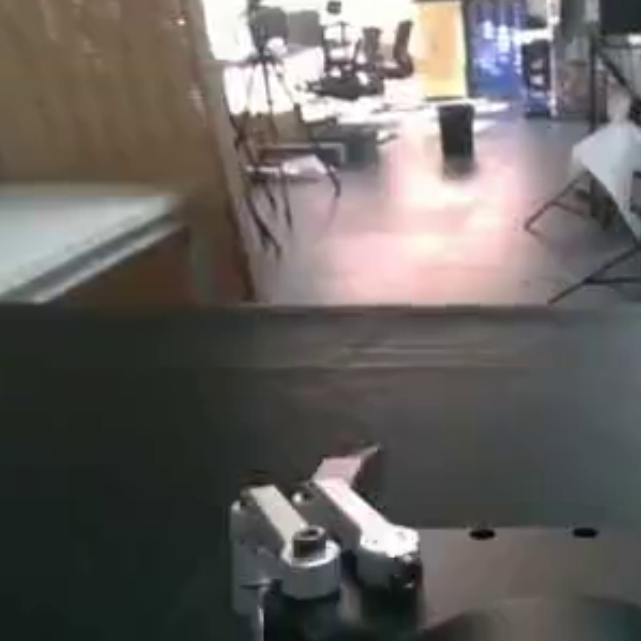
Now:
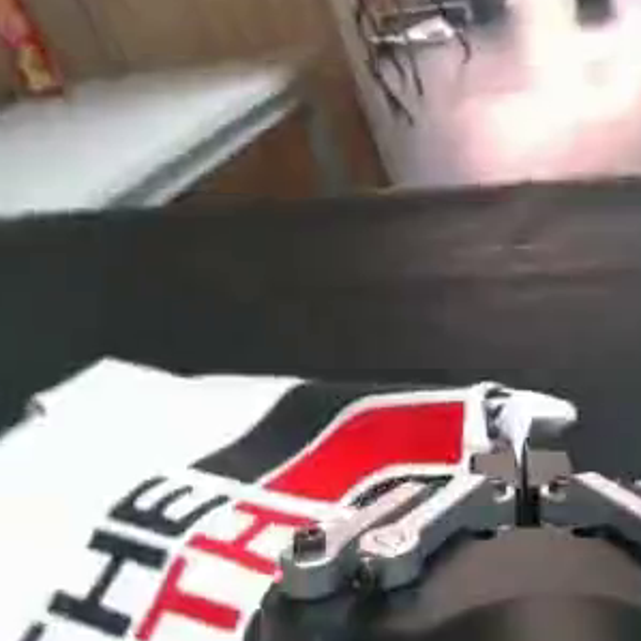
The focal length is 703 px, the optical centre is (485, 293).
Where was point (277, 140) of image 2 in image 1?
[159, 257]
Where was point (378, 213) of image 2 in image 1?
[251, 321]
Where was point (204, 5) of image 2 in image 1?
[96, 130]
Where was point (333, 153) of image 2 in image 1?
[205, 272]
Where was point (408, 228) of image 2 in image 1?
[274, 333]
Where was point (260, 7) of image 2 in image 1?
[151, 139]
